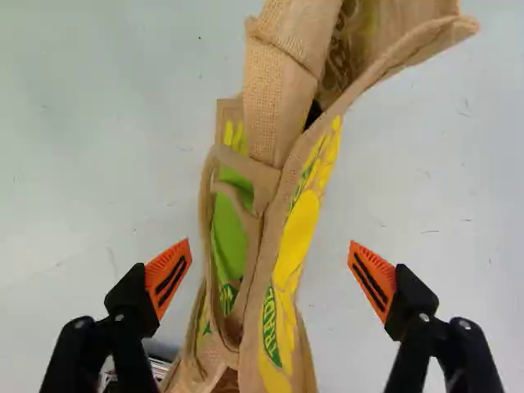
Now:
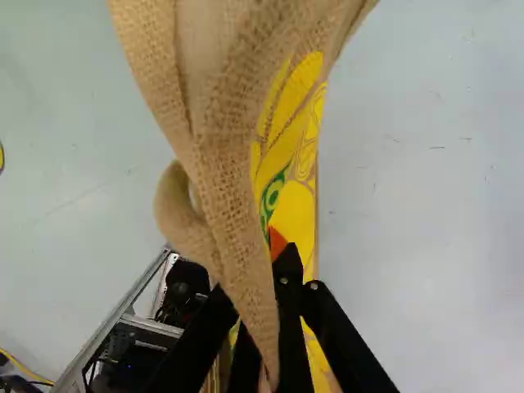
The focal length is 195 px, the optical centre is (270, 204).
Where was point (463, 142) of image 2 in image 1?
[459, 224]
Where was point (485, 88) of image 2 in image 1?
[482, 165]
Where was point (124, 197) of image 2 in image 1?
[53, 292]
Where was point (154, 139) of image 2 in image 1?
[85, 229]
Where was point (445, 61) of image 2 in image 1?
[433, 139]
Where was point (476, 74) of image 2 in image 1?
[470, 151]
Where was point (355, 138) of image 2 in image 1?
[332, 224]
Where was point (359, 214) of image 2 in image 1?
[343, 306]
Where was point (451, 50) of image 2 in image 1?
[439, 126]
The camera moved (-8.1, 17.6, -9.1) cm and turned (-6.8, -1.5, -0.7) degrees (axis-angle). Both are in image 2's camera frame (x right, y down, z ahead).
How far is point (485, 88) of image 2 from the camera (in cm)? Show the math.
Same point in image 1: (482, 165)
Lens distortion: too large to triangulate
Depth by eye ≈ 48.3 cm
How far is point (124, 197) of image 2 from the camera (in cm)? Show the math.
Same point in image 1: (53, 292)
Lens distortion: too large to triangulate
Depth by eye ≈ 58.8 cm
